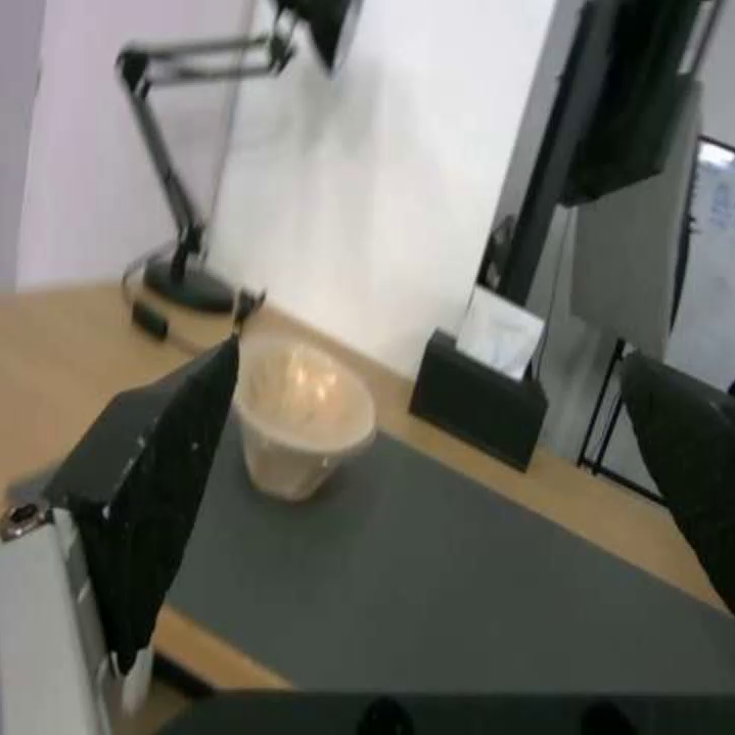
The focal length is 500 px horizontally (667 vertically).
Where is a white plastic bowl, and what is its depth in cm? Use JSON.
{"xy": [304, 406], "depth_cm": 56.7}
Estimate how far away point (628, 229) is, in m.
1.803
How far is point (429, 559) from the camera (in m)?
0.472
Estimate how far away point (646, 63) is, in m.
0.830
